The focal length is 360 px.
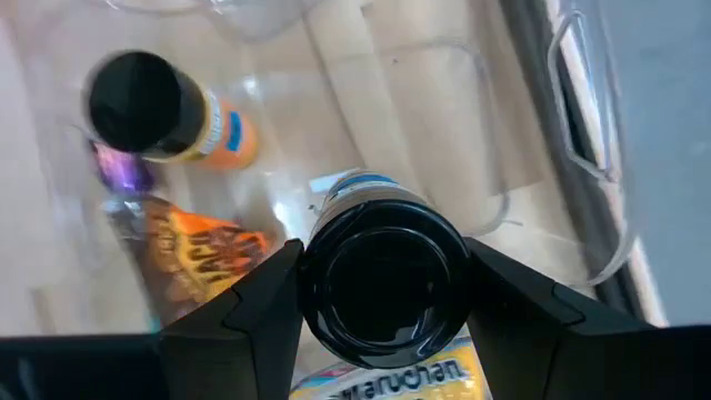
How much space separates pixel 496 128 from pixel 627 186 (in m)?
0.101

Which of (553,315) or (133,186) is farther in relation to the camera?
(133,186)

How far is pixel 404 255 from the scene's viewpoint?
0.086 meters

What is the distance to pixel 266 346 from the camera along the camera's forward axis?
0.219 ft

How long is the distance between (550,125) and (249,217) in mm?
226

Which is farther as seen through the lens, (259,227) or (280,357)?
(259,227)

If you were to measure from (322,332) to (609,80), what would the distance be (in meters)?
0.275

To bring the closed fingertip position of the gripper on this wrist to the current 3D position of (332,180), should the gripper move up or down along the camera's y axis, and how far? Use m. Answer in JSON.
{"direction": "up", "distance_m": 0.031}

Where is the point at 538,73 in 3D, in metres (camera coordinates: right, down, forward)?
(0.128, -0.086, 0.251)

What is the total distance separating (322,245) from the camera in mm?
87

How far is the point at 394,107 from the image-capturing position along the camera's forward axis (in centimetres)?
26.3

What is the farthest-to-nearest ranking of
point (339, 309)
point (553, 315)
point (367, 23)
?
point (367, 23) > point (339, 309) > point (553, 315)

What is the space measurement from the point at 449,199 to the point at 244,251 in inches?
5.71

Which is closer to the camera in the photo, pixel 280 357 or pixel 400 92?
pixel 280 357

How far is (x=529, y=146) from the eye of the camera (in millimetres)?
260

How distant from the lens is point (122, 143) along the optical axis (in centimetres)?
15.3

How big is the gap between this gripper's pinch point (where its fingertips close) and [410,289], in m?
0.022

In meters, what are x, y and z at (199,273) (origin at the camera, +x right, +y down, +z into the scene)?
(-0.077, 0.038, 0.180)

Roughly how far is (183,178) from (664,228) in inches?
13.91

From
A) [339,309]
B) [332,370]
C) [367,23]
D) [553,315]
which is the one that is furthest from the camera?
[367,23]

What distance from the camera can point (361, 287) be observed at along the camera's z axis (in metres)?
0.087

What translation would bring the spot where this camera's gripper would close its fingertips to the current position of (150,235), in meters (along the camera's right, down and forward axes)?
(-0.101, -0.002, 0.052)

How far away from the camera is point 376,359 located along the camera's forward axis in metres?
0.090

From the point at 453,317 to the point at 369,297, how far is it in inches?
0.85

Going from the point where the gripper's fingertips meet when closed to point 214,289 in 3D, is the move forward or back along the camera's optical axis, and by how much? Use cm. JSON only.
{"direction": "forward", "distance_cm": 8.0}

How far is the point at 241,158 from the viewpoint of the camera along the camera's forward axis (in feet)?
0.786

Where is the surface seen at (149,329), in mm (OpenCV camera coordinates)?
(-154, 100, 271)
